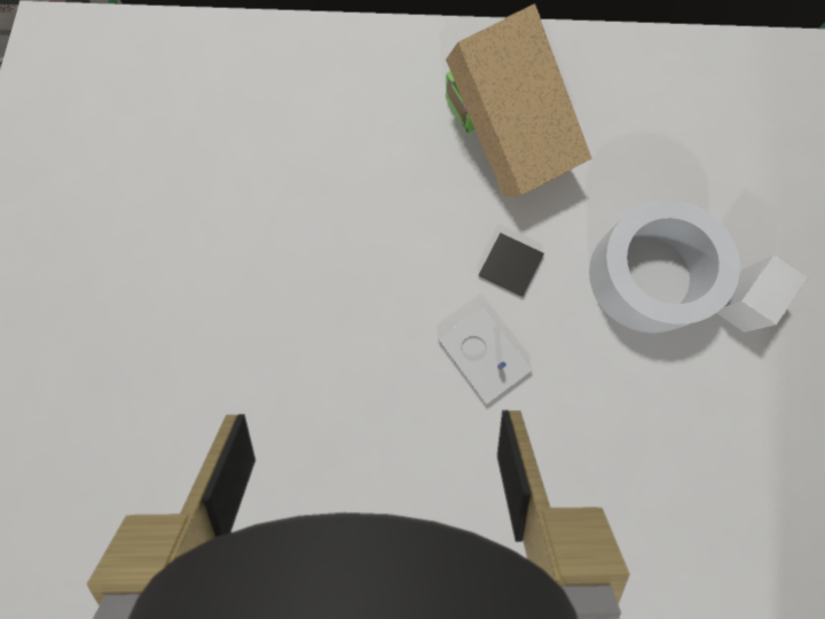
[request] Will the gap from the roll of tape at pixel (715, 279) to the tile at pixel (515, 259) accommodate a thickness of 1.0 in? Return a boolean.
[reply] True
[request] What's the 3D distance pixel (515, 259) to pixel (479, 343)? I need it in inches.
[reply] 3.4 in.
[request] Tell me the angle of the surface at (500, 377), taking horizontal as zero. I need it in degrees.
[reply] 0°.
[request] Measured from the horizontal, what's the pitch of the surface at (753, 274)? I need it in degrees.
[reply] 89°.
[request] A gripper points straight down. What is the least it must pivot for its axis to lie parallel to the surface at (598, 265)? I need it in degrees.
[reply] 0°.
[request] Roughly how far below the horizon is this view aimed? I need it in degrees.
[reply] 78°.
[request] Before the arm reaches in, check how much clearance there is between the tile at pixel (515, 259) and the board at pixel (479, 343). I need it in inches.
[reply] 1.0 in.
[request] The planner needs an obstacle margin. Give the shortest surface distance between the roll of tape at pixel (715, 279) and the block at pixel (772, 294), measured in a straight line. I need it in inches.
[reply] 0.4 in.
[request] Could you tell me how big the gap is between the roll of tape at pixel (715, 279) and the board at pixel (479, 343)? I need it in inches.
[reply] 3.5 in.
